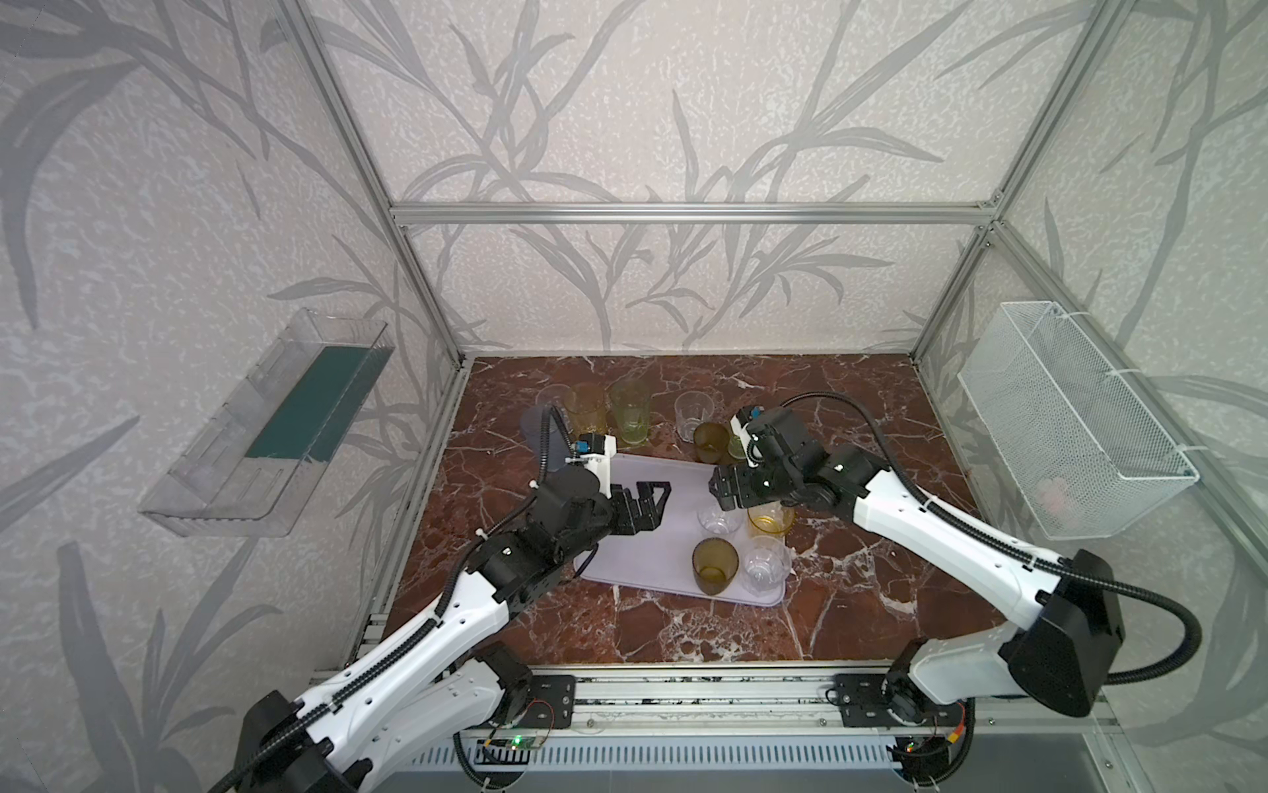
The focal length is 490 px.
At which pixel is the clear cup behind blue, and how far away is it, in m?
(563, 396), 1.050 m
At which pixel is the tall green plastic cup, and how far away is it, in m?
(633, 430), 1.014 m
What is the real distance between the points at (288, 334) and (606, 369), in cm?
64.4
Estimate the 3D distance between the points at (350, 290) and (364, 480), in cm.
35.5
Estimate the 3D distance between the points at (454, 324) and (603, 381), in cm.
40.0
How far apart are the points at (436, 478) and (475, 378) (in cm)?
28.4
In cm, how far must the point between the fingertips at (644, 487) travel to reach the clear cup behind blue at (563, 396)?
37.0
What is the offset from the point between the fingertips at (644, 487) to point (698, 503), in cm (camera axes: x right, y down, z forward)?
9.3, 5.1, 11.6
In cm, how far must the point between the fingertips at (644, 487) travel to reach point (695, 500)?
15.7
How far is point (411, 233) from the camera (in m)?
1.01
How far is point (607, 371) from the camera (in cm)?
121.0
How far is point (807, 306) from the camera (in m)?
1.19
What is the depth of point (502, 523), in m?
0.59
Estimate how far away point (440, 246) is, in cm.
104.3
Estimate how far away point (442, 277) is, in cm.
109.9
